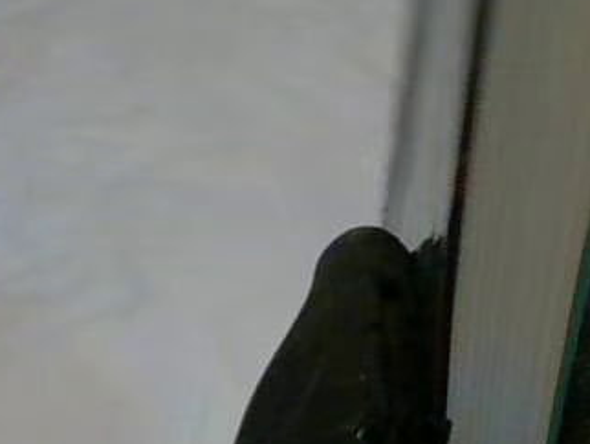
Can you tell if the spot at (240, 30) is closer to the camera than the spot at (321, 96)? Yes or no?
No
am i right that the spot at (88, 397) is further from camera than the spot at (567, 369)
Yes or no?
Yes
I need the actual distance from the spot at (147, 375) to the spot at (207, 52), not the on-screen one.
Around 27cm
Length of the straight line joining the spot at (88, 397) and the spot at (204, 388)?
Around 4cm
